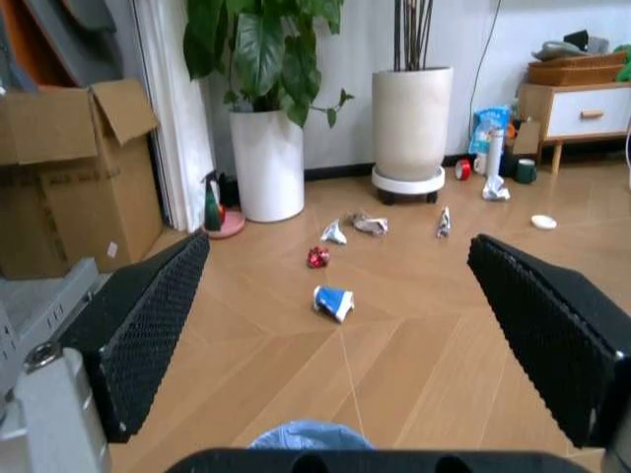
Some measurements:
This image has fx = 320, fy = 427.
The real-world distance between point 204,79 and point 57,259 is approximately 0.80 m.
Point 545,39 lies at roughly 1.93 m from the camera.
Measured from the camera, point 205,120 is 1.43 m away.
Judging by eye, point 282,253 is 1.29 m from the camera.
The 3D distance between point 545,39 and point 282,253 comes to 1.93 m.
